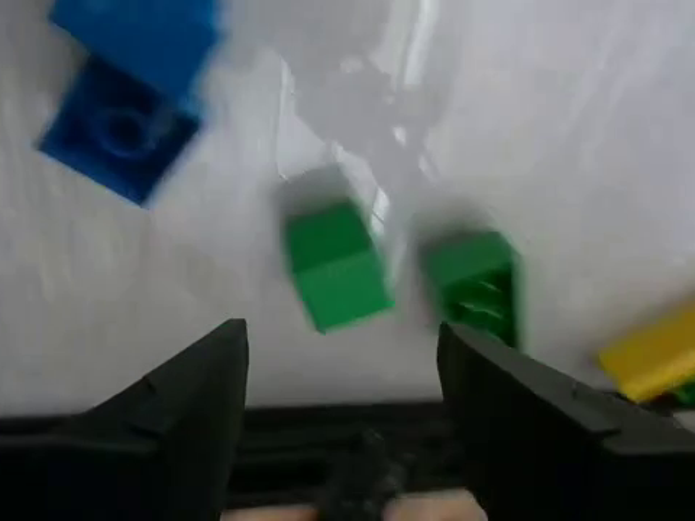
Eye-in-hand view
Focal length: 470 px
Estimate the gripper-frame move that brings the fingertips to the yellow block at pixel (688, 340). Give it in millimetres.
Approximately 179 millimetres right, 61 millimetres down and 102 millimetres forward.
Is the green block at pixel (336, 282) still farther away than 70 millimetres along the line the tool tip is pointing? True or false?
false
